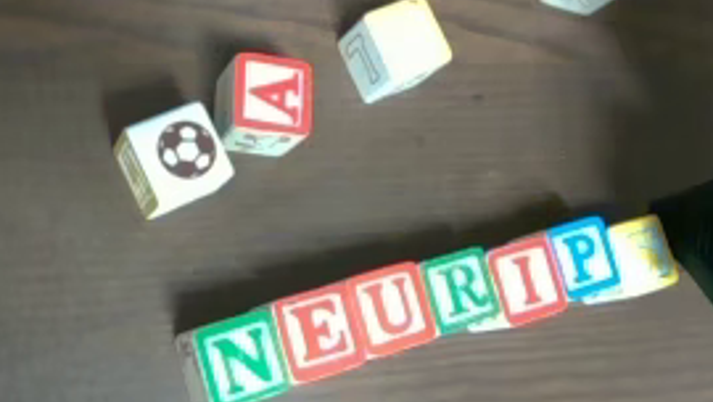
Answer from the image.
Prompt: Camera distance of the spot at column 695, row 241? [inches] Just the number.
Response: 14.4

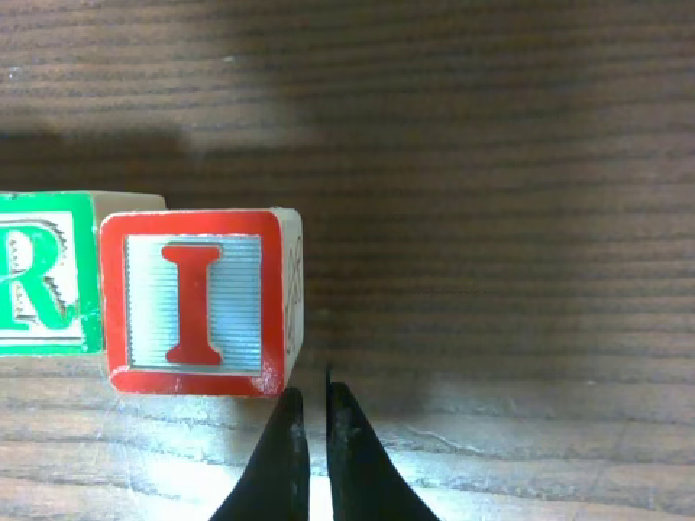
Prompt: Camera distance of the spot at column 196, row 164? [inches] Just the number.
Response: 4.0

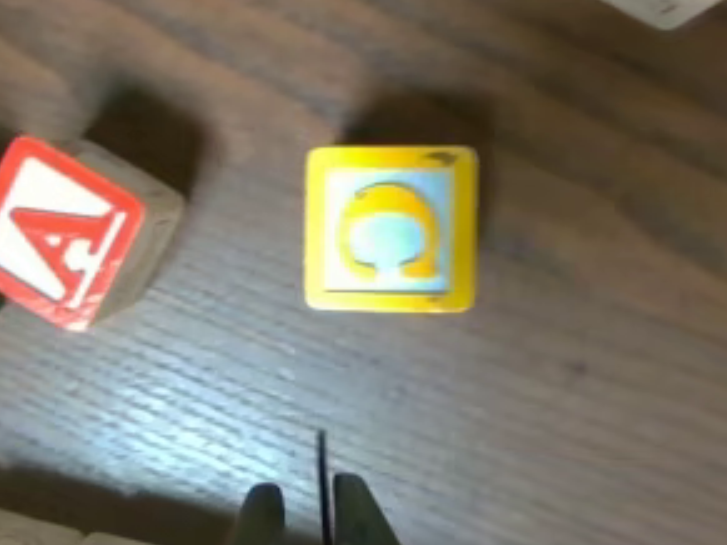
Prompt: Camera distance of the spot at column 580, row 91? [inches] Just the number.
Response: 6.8

